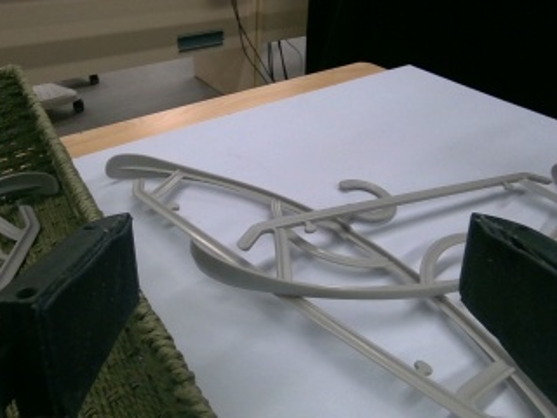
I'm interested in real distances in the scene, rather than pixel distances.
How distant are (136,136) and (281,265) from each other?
294mm

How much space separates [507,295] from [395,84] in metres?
0.617

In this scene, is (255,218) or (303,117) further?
(303,117)

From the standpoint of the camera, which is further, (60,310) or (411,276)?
(411,276)

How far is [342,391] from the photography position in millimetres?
228

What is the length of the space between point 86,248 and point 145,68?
2.318 meters

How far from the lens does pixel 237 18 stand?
154.3 cm

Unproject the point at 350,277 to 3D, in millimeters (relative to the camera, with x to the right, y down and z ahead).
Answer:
(56, 54, 299)

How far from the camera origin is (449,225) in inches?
14.13

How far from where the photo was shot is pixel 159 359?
11.4 cm

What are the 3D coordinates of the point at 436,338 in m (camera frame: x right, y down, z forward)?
(0.107, 0.089, 0.263)

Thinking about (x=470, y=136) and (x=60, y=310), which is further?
(x=470, y=136)

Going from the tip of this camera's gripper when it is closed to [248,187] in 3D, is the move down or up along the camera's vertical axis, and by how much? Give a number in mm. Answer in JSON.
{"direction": "up", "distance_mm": 27}

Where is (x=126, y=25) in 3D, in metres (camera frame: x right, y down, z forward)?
(-0.533, -0.643, 1.281)

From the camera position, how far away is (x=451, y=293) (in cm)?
29.1

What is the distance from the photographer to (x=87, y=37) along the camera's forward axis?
1.221 m

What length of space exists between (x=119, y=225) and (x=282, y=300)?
0.203 metres

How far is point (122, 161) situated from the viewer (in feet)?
1.181

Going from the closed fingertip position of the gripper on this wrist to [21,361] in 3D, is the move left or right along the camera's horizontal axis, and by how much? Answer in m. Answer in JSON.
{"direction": "left", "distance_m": 0.046}

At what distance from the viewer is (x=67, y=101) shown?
1614 millimetres

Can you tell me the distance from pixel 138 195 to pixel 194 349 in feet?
0.512

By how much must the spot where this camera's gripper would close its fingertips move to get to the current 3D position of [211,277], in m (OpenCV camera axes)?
(-0.053, 0.043, 0.155)

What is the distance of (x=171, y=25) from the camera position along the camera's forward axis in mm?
1385

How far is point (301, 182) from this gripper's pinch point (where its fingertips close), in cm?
28.4

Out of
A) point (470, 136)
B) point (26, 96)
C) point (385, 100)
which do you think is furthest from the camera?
point (385, 100)

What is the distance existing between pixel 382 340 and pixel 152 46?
1433 mm

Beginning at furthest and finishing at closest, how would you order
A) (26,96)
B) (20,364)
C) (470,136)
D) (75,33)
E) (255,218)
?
1. (75,33)
2. (470,136)
3. (255,218)
4. (26,96)
5. (20,364)
